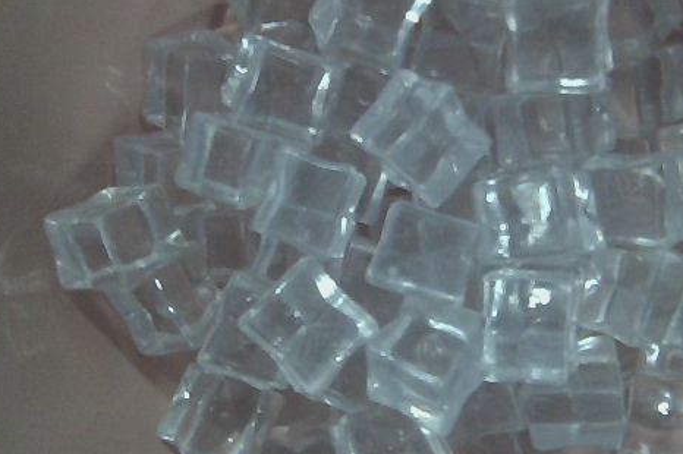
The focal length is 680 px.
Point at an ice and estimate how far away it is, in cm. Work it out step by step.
Position in the image: (418, 128)
Edges: (378, 97), (468, 172)
Size in the image = √((468 − 378)² + (172 − 97)²) = 117 px
True size ≈ 2.8 cm
Distance from the camera = focal length × true size ÷ size in the image = 680 × 2.8 ÷ 117 = 16.3 cm
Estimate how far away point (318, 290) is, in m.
0.161
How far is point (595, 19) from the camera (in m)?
0.153
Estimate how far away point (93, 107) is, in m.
0.167
